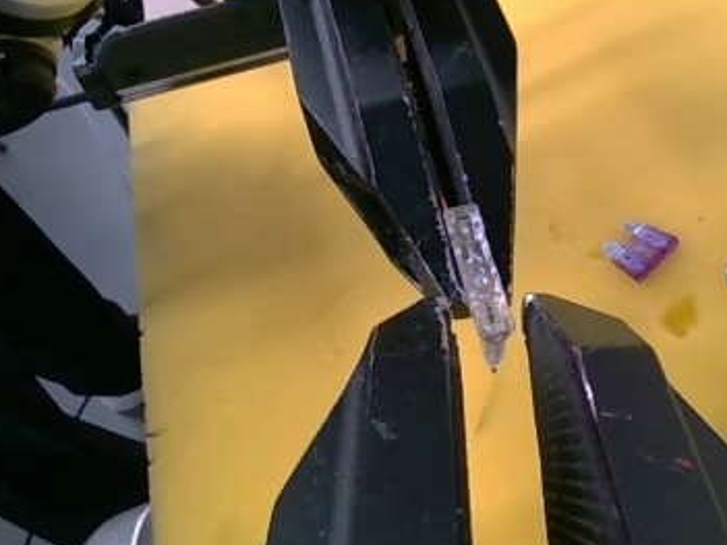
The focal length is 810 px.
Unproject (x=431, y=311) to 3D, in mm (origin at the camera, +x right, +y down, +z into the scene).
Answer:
(7, 4, 85)

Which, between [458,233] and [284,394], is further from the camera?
[284,394]

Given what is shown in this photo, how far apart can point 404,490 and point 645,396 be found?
0.023m

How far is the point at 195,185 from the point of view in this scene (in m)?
0.370

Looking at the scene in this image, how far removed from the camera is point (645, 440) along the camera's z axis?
0.066 metres

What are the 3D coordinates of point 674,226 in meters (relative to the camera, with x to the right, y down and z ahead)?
(0.101, -0.014, 0.257)

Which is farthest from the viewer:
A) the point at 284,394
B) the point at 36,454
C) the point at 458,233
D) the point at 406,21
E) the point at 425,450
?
the point at 36,454

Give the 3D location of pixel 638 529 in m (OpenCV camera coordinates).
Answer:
(0.021, 0.019, 0.060)

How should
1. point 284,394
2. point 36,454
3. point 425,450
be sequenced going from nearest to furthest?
point 425,450, point 284,394, point 36,454

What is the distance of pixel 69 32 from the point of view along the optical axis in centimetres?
29.2

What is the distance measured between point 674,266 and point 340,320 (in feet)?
0.371

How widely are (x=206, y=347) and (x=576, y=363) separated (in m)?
0.247

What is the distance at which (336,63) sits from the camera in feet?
0.414

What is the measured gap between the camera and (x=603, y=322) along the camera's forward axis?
0.284 ft

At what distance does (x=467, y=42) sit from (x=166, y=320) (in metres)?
0.227

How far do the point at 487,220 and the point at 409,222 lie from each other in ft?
0.035

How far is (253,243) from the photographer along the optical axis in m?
0.331

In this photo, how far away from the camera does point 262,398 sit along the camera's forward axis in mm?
283

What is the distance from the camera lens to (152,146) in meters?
0.402

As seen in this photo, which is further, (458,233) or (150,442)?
(150,442)

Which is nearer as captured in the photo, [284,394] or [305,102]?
[305,102]

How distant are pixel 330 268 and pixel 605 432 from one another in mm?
240

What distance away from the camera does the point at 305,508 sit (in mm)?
66
